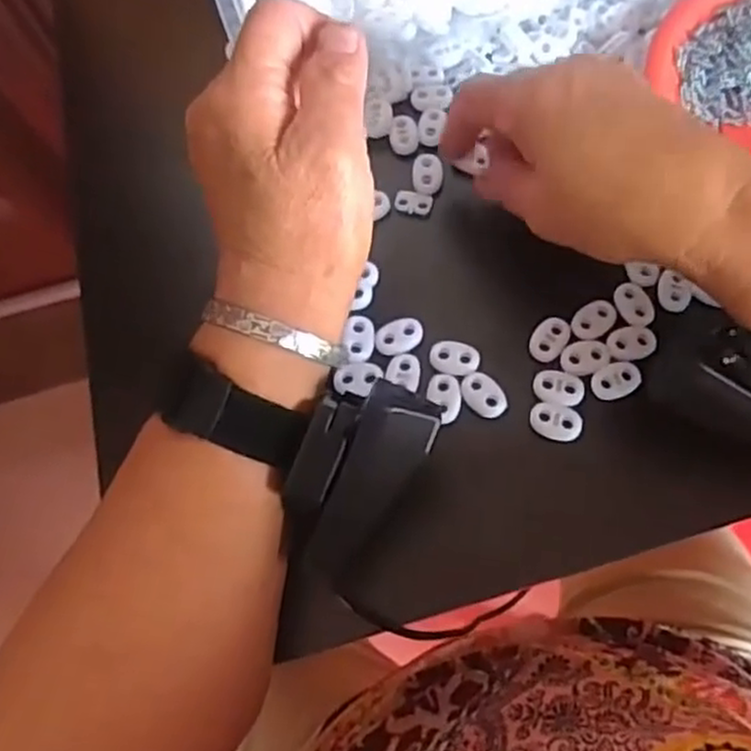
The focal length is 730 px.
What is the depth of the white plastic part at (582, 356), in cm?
33.5
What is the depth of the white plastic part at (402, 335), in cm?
34.1
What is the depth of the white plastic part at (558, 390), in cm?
32.9
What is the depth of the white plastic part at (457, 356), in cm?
33.6
